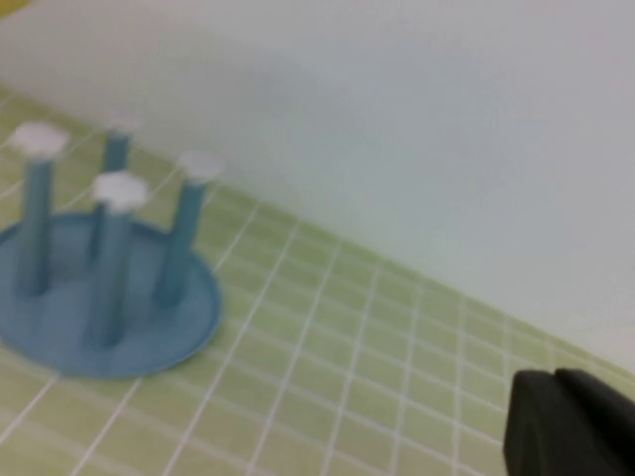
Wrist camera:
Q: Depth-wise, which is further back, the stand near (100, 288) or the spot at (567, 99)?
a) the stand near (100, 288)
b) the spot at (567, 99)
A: b
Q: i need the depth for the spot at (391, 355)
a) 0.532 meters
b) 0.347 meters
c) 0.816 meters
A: a
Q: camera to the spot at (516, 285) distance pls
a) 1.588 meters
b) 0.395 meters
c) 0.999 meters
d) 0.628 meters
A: d
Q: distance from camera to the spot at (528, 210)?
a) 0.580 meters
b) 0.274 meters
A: a
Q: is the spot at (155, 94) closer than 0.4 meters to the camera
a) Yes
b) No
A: b
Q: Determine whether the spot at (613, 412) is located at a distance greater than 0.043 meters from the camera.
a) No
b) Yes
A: b
